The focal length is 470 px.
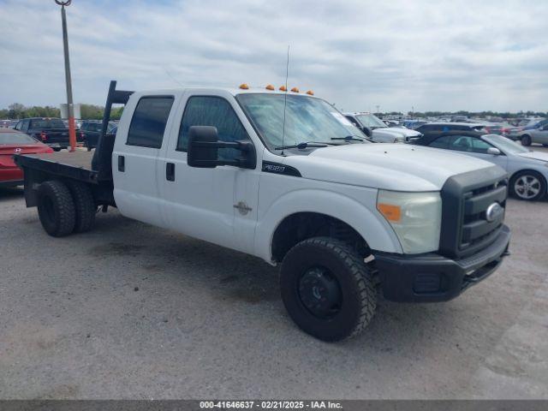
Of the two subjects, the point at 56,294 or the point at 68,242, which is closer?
the point at 56,294

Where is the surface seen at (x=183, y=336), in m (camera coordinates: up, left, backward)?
(-1.07, 0.73, -3.84)

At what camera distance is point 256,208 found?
13.5ft

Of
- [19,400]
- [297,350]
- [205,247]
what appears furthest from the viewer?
[205,247]

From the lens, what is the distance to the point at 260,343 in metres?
3.75

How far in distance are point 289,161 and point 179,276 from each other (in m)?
2.11

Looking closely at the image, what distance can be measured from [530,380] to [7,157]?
9502mm

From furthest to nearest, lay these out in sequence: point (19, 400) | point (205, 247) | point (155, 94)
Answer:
point (205, 247), point (155, 94), point (19, 400)

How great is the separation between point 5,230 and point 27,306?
3.31 meters

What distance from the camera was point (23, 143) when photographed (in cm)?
1003

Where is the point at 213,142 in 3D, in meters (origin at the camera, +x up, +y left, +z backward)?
(0.49, 0.47, -3.70)

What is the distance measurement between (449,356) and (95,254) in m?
4.27

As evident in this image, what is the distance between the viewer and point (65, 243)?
6.35 metres

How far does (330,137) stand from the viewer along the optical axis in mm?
4574

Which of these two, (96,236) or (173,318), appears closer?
(173,318)

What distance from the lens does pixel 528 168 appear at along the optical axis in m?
10.1

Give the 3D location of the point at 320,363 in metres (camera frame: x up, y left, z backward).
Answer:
(-1.16, -0.34, -3.47)

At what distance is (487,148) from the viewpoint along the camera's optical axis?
10633mm

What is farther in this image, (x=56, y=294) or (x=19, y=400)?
(x=56, y=294)

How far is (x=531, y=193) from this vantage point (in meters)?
10.1

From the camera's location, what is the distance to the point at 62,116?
16.1 m

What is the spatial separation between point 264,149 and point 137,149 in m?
1.86

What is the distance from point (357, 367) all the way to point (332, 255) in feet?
2.71
